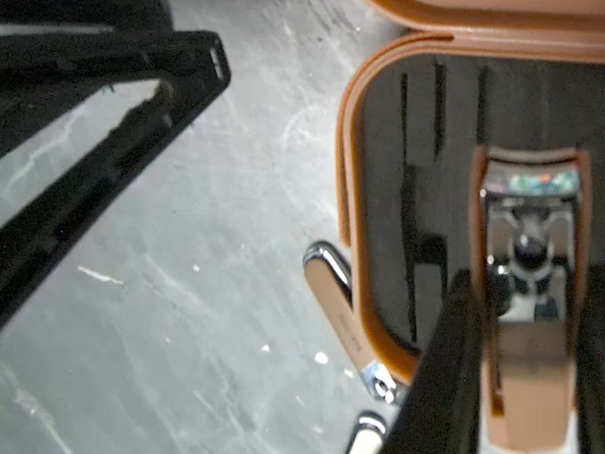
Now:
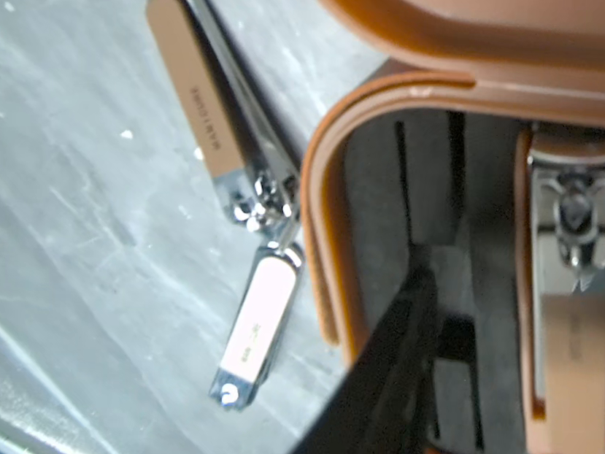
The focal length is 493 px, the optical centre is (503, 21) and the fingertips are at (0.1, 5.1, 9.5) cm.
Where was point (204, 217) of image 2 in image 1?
[314, 404]
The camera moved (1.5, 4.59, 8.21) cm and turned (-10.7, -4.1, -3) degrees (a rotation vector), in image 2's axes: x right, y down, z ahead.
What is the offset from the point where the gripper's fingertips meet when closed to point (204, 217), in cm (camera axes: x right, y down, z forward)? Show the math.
Same point in image 1: (314, 404)
Lens distortion: small
Without the rotation = (314, 404) rotated by (10.7, 4.1, 3) degrees = (357, 259)
Shift in x = 357 - 204 = 153 px
Pixels from centre = 357 - 503 = -146 px
Depth = (focal length × move right - pixels from centre × move ahead) / shift = (493 × 1.5 - (-146) × 8.21) / 153 = (739.5 - (-1198.66)) / 153 = 1938.16 / 153 = 12.7 cm
Right of the camera ≈ -7.7 cm
Down from the camera ≈ 4.7 cm
From the fingertips = (right, down, depth) - fingertips = (-7.7, 4.7, 12.7) - (0.1, 5.1, 9.5) = (-7.8, -0.4, 3.2) cm
Is that point where the fingertips would close? no
